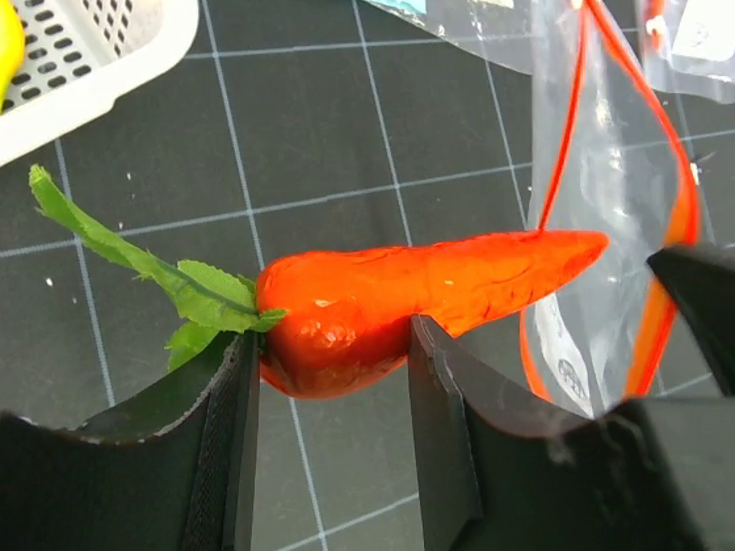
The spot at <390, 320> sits 13.6 cm from the camera.
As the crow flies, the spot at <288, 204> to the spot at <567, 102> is 26.1 cm.
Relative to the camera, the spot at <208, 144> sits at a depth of 32.7 cm.
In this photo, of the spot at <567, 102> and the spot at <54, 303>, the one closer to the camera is the spot at <54, 303>.
